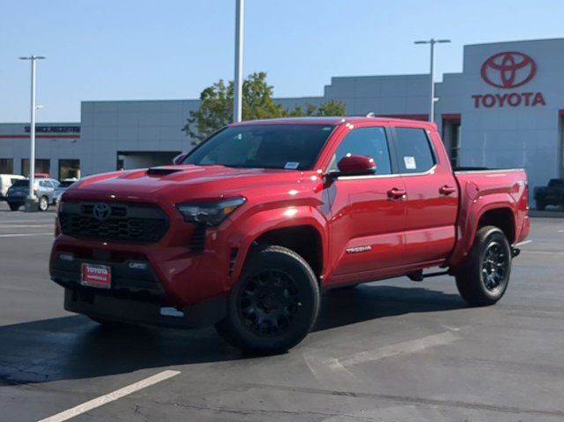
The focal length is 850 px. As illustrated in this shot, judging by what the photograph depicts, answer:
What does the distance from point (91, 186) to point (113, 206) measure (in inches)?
16.0

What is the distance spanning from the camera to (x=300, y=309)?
6.90 m

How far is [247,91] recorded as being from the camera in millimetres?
49062

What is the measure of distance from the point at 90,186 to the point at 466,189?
4111mm

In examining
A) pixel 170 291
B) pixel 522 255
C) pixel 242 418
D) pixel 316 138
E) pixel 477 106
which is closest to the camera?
pixel 242 418

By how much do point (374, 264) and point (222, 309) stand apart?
6.37ft

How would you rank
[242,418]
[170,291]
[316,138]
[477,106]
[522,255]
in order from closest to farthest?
[242,418], [170,291], [316,138], [522,255], [477,106]

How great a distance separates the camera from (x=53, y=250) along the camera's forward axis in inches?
278

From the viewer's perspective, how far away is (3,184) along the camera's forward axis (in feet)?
165

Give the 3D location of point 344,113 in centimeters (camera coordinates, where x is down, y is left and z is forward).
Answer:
(-614, -392, 5325)

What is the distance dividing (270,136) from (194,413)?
135 inches

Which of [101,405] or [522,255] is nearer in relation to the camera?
[101,405]

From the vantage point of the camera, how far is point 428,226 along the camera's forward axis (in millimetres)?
8508

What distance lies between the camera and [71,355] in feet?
22.5

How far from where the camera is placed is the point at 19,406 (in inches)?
213

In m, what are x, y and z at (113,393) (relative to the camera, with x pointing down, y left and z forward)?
(1.23, 1.14, 5.72)

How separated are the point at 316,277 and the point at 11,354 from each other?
2.62m

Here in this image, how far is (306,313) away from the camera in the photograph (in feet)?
22.6

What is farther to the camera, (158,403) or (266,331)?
(266,331)

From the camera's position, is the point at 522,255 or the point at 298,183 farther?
the point at 522,255

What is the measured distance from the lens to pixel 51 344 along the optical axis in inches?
286

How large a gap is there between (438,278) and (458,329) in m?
4.12

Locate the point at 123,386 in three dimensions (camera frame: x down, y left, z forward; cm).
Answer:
(122, 110, 590)
